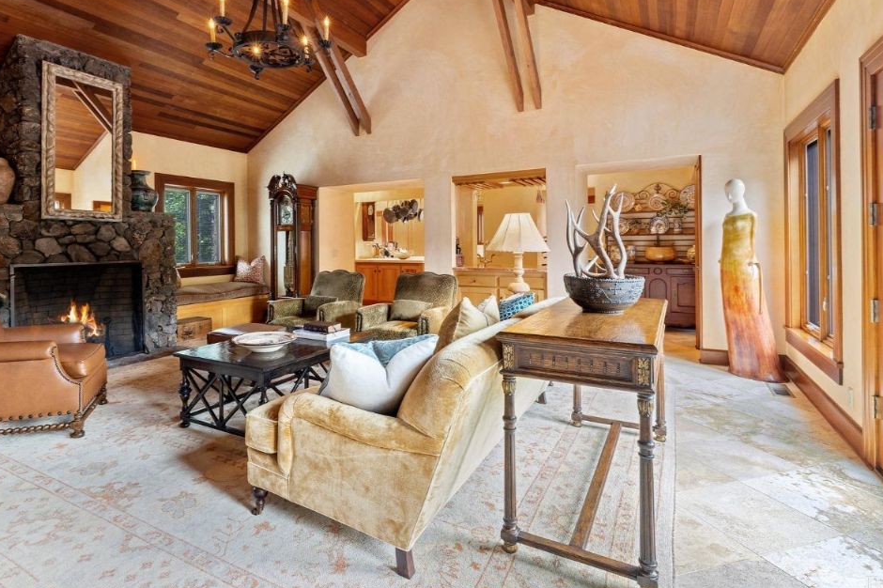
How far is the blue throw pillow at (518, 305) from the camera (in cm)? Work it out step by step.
Edge pixels: (498, 311), (535, 296)
Real span ≈ 23.8 cm
Span in pixels = √((535 − 498)² + (311 − 296)²) = 40 px
Focal length ≈ 470 px
Depth = focal length × real span ÷ span in pixels = 470 × 23.8 ÷ 40 = 279.6 cm
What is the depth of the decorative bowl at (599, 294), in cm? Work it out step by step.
Edge pixels: (565, 290), (643, 291)
Real span ≈ 33.4 cm
Span in pixels = √((643 − 565)² + (291 − 290)²) = 78 px
Depth = focal length × real span ÷ span in pixels = 470 × 33.4 ÷ 78 = 201.3 cm
